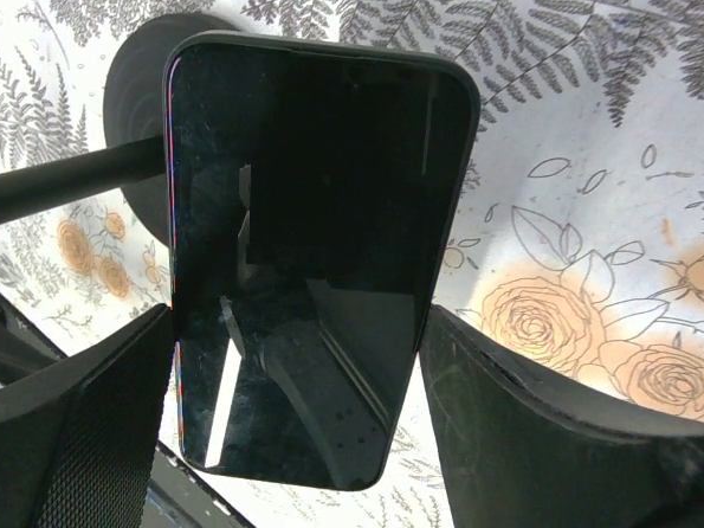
Looking at the picture, what's the actual width of the phone near <320, 130> in centimetres? Number only.
7.0
